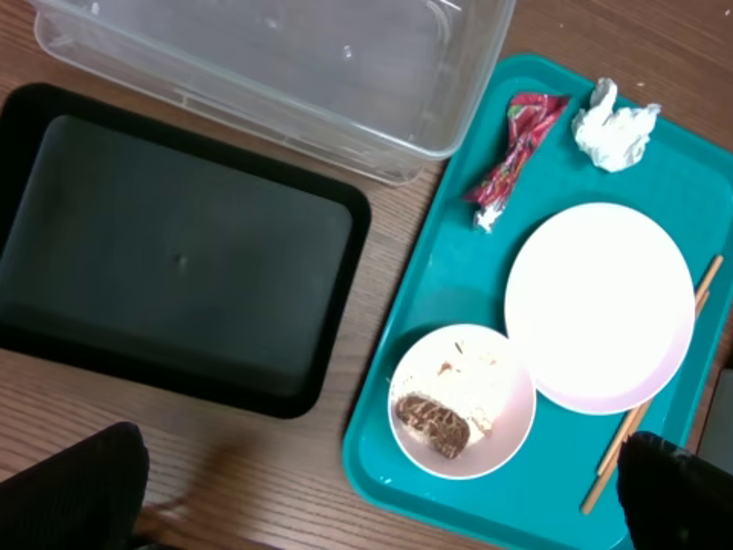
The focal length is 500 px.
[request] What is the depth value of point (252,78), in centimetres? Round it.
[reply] 41 cm from the camera.
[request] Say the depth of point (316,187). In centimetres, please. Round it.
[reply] Approximately 41 cm.
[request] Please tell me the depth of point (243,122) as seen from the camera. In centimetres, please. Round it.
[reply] Its depth is about 40 cm.
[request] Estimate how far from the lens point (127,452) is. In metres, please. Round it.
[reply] Roughly 0.09 m from the viewpoint.
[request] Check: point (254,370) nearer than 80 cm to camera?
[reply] yes
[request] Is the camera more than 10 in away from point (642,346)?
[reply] yes
